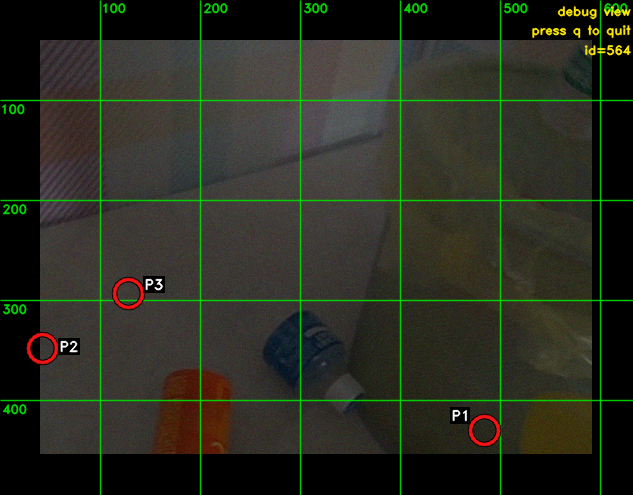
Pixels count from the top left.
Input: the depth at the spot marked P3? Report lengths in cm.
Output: It's 57.2 centimeters away.
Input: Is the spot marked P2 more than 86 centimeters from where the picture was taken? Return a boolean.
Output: False
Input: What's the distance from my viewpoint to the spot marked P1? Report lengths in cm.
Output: Somewhere near 42.4 centimeters.
